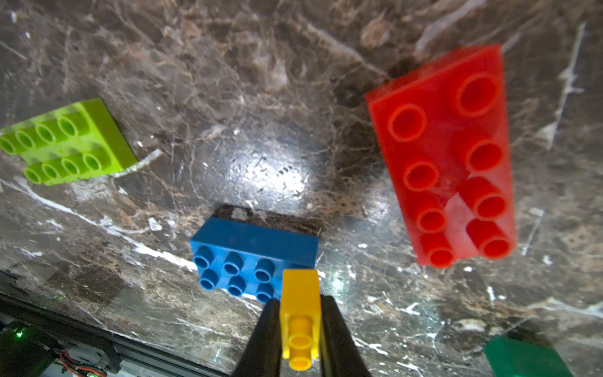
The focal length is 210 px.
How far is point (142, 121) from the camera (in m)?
0.102
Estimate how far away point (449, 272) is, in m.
0.108
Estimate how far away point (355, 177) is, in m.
0.094
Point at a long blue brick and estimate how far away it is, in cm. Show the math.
Pixel: (241, 253)
Endpoints: (245, 293), (257, 226)
Apparent span = sqrt((257 - 245)**2 + (293 - 226)**2) = 68 px
Actual span ~ 3.5 cm
Depth = focal length * actual span / apparent span = 210 * 3.5 / 68 = 10.8 cm
